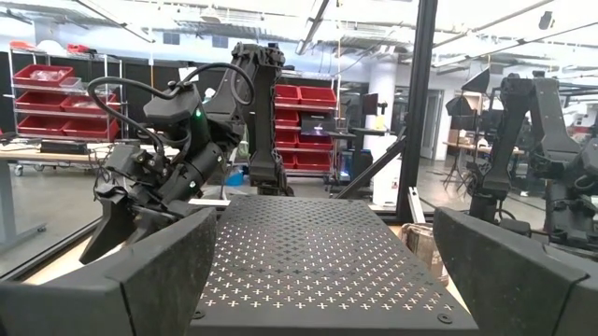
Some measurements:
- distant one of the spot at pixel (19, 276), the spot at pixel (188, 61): spot at pixel (188, 61)
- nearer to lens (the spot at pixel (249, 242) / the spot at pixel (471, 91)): spot at pixel (249, 242)
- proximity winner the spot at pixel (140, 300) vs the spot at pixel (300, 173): spot at pixel (140, 300)
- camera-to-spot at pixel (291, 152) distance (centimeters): 467
